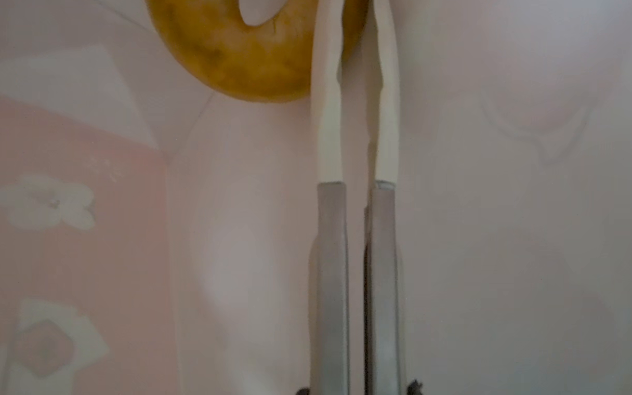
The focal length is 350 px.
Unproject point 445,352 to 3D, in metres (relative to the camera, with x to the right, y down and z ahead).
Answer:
(0.052, 0.058, 0.133)

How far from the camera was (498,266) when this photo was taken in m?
0.127

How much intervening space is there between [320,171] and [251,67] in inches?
2.60

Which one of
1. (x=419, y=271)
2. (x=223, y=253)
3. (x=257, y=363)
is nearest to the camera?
(x=419, y=271)

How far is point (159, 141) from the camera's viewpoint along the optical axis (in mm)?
241

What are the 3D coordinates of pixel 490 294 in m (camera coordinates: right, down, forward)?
(0.068, 0.035, 0.127)

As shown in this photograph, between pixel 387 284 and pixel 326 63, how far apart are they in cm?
6.0

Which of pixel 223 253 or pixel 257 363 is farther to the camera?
pixel 223 253

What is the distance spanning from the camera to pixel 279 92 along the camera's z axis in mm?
139

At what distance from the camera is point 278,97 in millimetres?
140

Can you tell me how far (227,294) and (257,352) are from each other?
0.113 ft

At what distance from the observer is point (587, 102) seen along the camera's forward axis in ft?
0.376

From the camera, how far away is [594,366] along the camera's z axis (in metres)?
0.106

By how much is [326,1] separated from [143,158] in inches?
7.12

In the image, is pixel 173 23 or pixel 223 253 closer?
pixel 173 23

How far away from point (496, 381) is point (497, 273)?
3.7 centimetres

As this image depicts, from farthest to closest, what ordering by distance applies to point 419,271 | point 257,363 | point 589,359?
1. point 257,363
2. point 419,271
3. point 589,359

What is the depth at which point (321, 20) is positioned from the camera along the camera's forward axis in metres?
0.111

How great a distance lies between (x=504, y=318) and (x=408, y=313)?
0.038 metres

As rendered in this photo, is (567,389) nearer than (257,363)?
Yes

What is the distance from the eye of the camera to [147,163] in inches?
9.62

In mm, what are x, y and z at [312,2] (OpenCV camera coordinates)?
(0, -65, 128)

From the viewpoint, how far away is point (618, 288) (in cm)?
10.4
